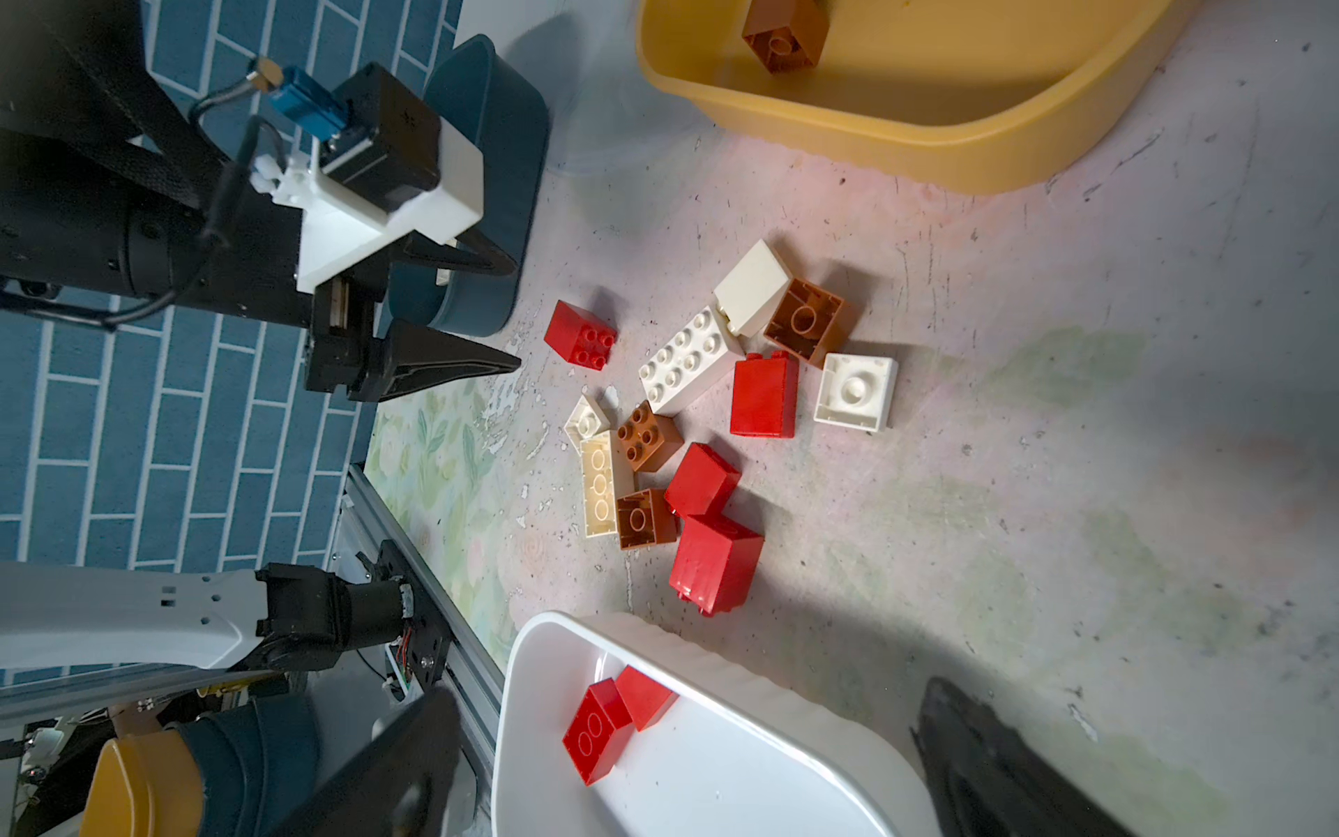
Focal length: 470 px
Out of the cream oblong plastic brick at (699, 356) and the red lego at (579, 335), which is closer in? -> cream oblong plastic brick
